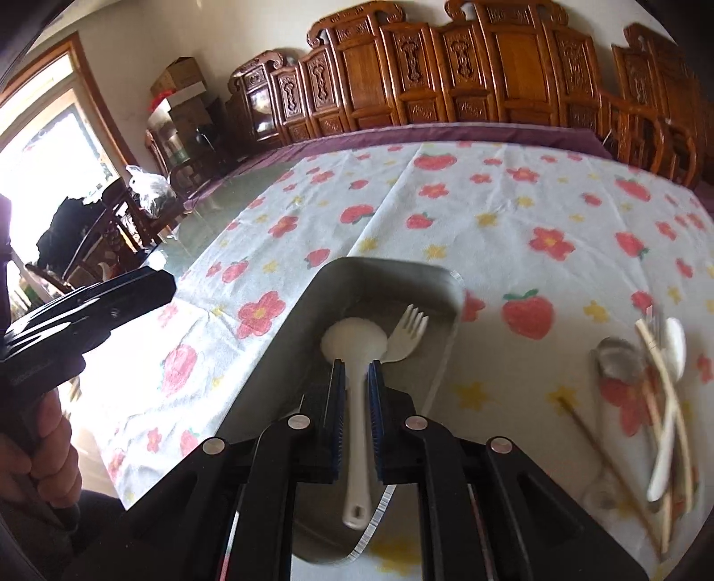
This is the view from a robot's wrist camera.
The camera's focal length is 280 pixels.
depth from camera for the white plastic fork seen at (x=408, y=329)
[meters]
0.222 m

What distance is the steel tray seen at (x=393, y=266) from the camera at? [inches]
8.6 in

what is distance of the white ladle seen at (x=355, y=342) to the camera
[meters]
0.225 m

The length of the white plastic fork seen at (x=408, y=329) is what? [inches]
1.9 in

